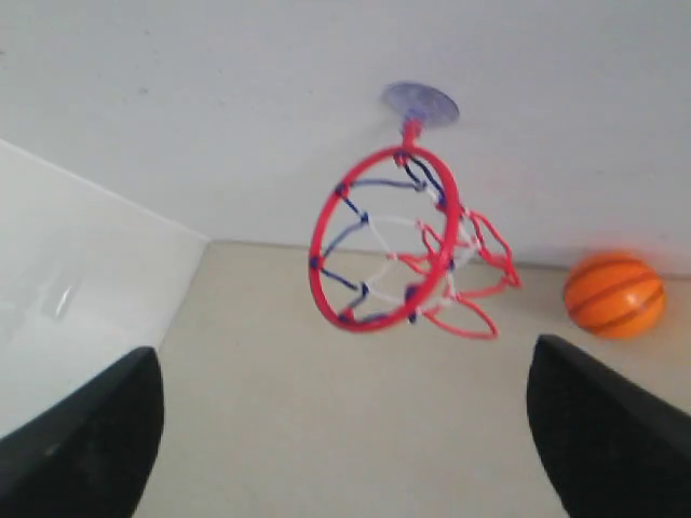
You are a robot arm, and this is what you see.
Distance from the fingertips to the ball: 29.1 cm.
